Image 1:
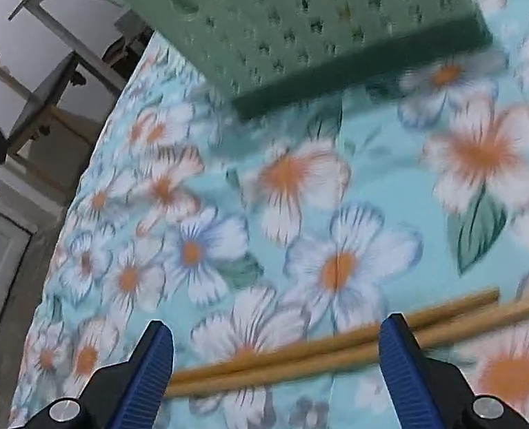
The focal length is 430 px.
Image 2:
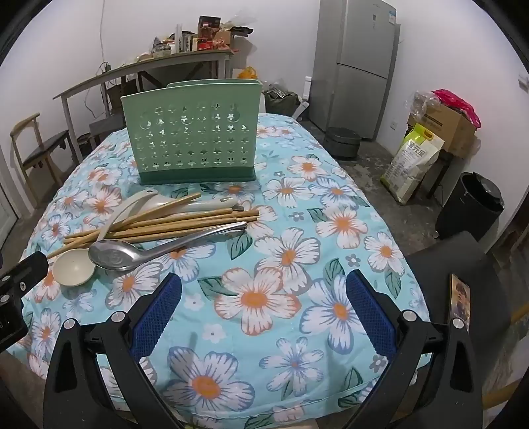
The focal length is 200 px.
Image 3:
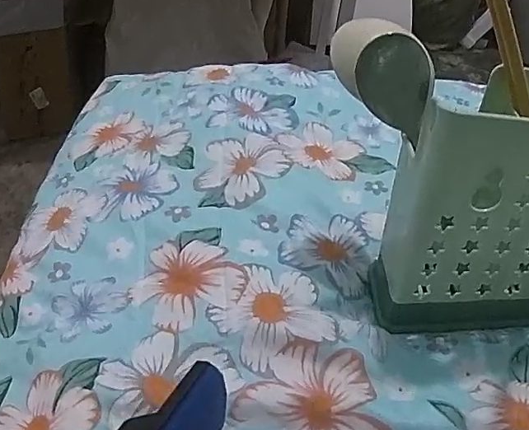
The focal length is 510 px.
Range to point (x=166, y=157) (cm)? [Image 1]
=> Somewhere near 31 centimetres.
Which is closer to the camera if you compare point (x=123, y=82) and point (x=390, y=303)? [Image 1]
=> The closer one is point (x=390, y=303).
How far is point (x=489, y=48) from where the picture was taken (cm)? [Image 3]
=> Around 210 centimetres.
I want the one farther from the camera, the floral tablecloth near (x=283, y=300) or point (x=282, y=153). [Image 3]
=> Point (x=282, y=153) sits farther back.
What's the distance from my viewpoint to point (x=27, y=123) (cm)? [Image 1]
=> It's roughly 140 centimetres from the lens.
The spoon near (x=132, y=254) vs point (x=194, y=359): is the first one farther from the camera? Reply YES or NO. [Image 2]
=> YES.
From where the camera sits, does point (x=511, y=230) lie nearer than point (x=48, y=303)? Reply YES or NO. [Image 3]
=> YES.
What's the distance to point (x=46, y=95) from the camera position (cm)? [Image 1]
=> Maybe 140 centimetres.
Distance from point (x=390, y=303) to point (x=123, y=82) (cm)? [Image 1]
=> About 157 centimetres.
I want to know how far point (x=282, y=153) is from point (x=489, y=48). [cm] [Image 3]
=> About 212 centimetres.
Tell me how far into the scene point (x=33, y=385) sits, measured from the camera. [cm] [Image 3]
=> Maybe 23 centimetres.
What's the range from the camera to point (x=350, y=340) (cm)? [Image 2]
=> Roughly 14 centimetres from the viewpoint.
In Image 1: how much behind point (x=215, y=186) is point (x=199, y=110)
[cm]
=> 6 centimetres behind.
